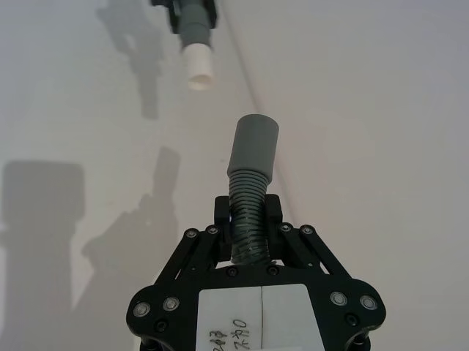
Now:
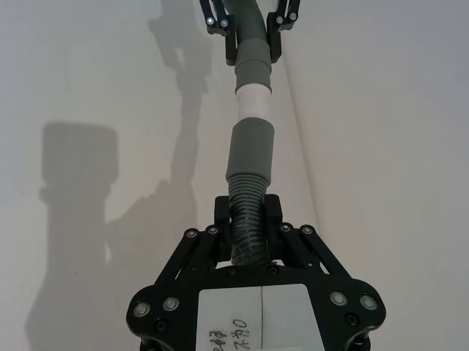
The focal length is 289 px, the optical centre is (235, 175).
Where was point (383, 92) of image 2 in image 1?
[297, 62]
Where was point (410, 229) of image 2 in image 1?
[342, 177]
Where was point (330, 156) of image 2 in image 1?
hidden
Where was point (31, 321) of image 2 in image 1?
out of view
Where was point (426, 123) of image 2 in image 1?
[336, 82]
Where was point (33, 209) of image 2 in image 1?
out of view
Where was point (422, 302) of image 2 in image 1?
[363, 238]
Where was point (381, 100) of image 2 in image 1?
[297, 69]
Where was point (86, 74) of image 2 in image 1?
out of view
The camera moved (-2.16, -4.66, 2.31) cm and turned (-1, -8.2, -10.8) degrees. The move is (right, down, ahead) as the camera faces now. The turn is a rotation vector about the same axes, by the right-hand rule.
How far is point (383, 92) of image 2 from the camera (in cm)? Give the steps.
Match in image 1: (297, 62)
Lens distortion: small
With the camera's turn undone = (297, 62) rotated by (1, 8.2, 10.8) degrees = (364, 69)
Parallax in y = 69 - 92 = -23 px
Pixels from centre = 69 - 175 = -106 px
Depth = (focal length · move down - pixels from centre · move ahead) / parallax = (289 · (-4.66) - (-106) · 2.31) / (-23) = (-1346.74 - (-244.86)) / (-23) = -1101.88 / (-23) = 47.9 cm
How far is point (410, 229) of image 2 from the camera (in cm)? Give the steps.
Match in image 1: (342, 177)
Lens distortion: small
With the camera's turn undone = (342, 177) rotated by (1, 8.2, 10.8) degrees = (390, 197)
Parallax in y = 197 - 229 = -32 px
Pixels from centre = 197 - 175 = 22 px
Depth = (focal length · move down - pixels from centre · move ahead) / parallax = (289 · (-4.66) - 22 · 2.31) / (-32) = (-1346.74 - 50.82) / (-32) = -1397.56 / (-32) = 43.7 cm
